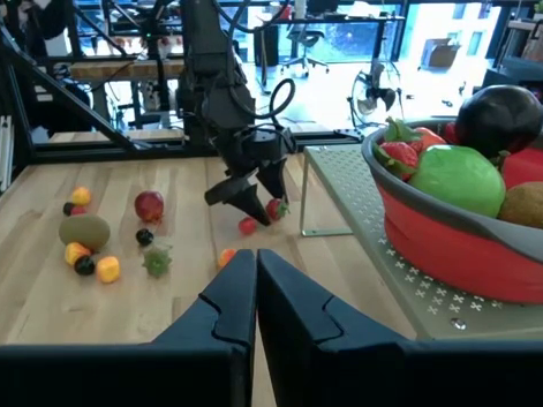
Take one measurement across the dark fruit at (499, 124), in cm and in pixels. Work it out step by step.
Actual size ≈ 5.2 cm
Endpoints: (499, 85), (499, 153)
Apparent size = 153 - 85 = 68 px
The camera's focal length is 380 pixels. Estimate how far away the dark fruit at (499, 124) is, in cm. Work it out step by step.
Distance = focal length · actual size / apparent size = 380 · 5.2 / 68 = 29.1 cm
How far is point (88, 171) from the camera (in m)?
0.75
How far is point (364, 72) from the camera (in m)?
3.33
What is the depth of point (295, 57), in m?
3.55
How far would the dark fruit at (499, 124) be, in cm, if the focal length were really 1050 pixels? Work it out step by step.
Distance = focal length · actual size / apparent size = 1050 · 5.2 / 68 = 80.3 cm
